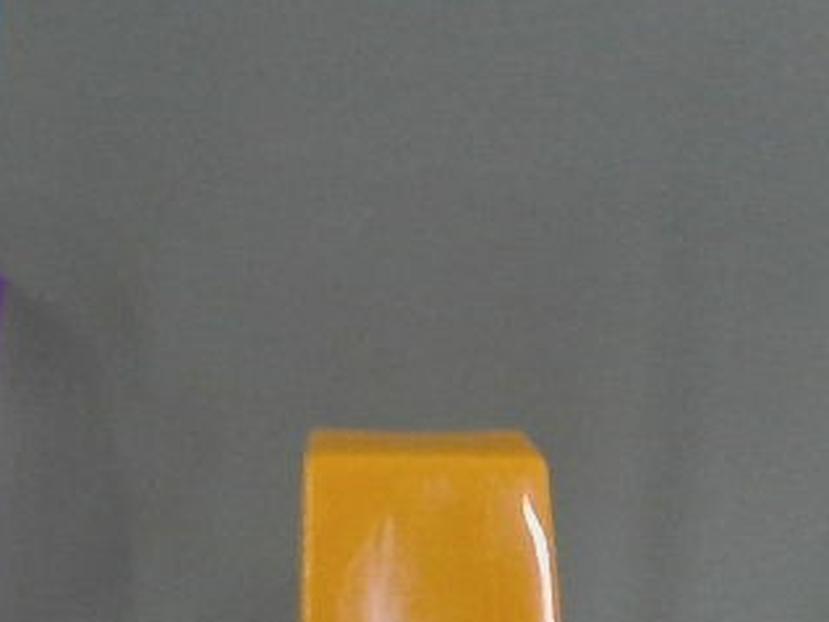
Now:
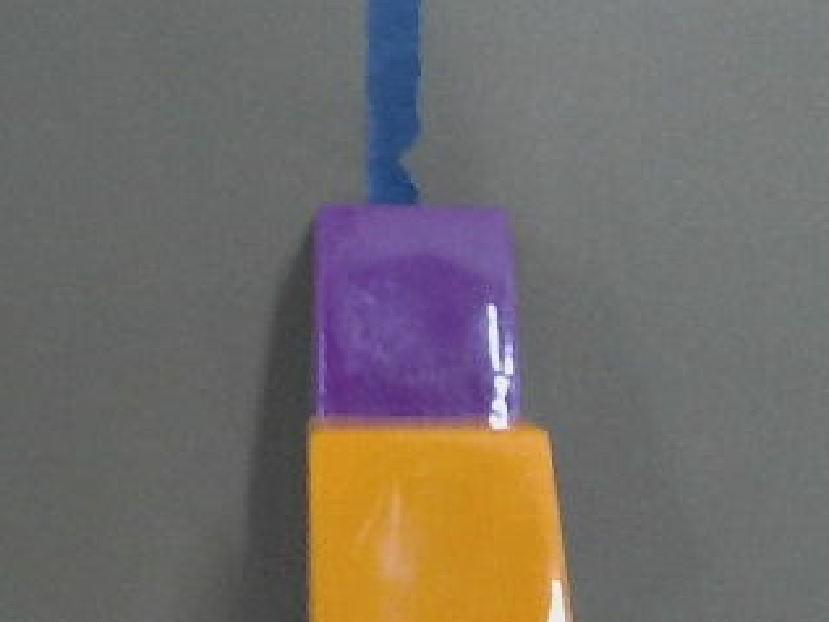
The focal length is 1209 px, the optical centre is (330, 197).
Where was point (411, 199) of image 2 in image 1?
out of view
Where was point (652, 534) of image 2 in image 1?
[113, 552]
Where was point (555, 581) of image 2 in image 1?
moved
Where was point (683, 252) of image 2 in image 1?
[166, 328]
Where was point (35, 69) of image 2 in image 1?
out of view
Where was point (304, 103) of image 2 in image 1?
out of view
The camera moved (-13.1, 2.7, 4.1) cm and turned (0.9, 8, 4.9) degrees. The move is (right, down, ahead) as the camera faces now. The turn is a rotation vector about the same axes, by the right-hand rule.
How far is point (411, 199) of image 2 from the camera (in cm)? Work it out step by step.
Match in image 1: out of view, so can't triangulate
Depth by eye ≈ 21.2 cm
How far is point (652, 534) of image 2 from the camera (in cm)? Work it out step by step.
Match in image 1: (113, 552)
Lens distortion: small
With the camera's turn undone = (113, 552) rotated by (-0.9, -8, -4.9) degrees = (-34, 611)
Disparity in x = -34 - 652 = -686 px
Pixels from centre = -34 - 330 = -364 px
Depth = (focal length · move right - pixels from centre · move ahead) / disparity = (1209 · (-13.1) - (-364) · 4.1) / (-686) = (-15837.9 - (-1492.4)) / (-686) = -14345.5 / (-686) = 20.9 cm
